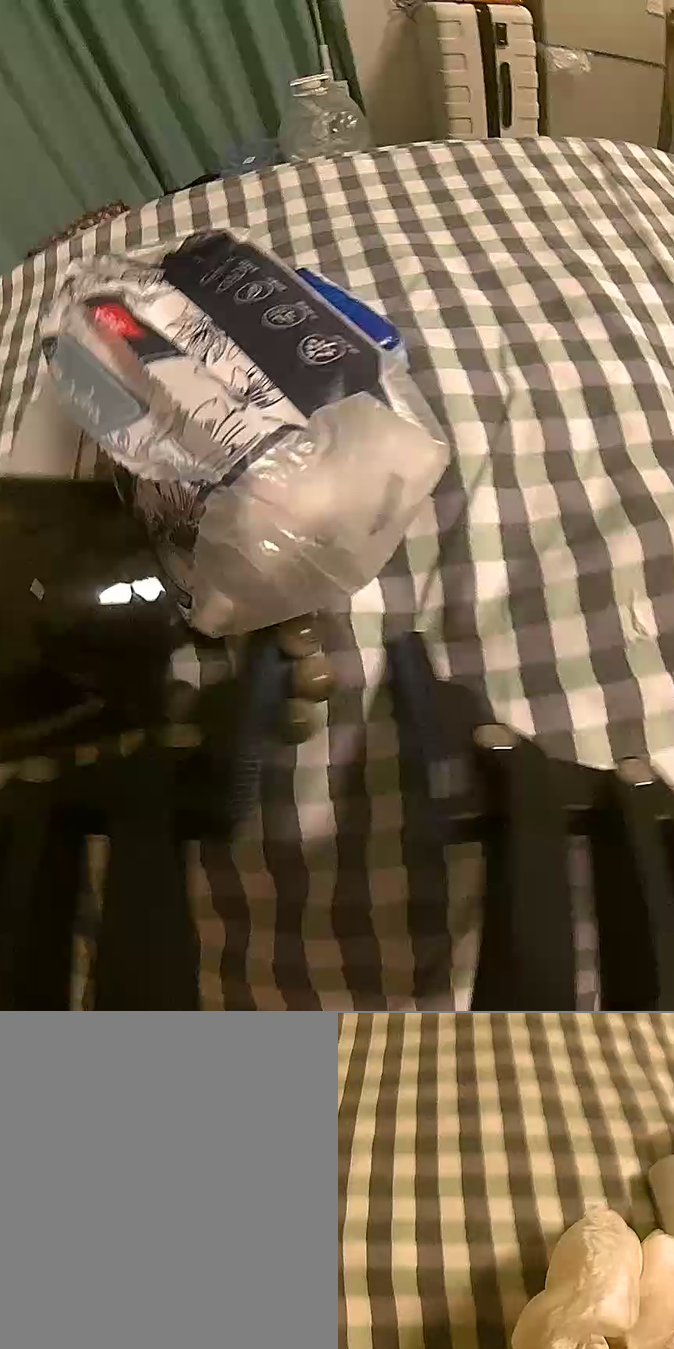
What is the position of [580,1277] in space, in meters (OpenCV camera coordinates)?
(0.019, 0.024, 0.095)

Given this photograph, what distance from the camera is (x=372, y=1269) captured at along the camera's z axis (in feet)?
0.41

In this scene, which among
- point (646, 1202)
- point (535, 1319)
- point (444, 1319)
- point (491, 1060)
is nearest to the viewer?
point (535, 1319)

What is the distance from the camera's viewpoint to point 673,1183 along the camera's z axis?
140mm

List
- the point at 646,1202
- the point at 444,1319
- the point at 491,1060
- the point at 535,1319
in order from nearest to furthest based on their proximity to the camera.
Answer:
the point at 535,1319 < the point at 444,1319 < the point at 646,1202 < the point at 491,1060

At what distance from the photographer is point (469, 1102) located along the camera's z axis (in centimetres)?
16.5

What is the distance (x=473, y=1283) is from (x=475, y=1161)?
0.158 ft

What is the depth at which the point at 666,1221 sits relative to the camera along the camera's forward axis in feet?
0.45

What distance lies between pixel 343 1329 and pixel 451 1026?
149 millimetres

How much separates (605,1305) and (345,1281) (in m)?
0.09

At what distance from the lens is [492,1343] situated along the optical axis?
114 mm

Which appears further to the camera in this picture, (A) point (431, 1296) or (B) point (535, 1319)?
(A) point (431, 1296)

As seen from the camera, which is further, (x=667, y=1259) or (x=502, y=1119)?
(x=502, y=1119)

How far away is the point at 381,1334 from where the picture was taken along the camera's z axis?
0.374 ft

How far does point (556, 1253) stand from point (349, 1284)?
71mm

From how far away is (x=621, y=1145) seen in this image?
0.516 feet

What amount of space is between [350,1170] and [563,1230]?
3.37 inches

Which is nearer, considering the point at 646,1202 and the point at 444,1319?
the point at 444,1319

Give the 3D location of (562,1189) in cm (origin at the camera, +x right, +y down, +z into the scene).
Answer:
(2.1, 0.3, 14.5)

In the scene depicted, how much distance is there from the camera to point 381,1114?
0.16 m

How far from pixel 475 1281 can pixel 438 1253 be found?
1.6 cm

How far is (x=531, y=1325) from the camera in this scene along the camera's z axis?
90 mm

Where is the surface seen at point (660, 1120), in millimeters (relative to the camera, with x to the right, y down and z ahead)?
(69, -30, 166)
